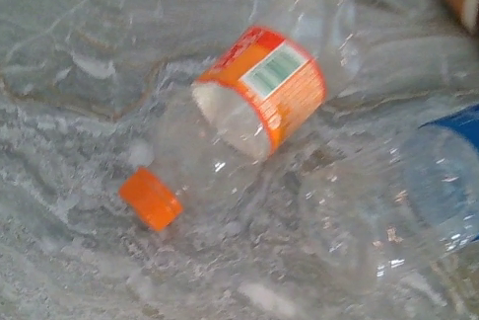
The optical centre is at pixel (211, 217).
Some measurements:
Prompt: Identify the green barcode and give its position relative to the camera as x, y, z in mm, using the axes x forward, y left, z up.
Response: 184, -29, 69

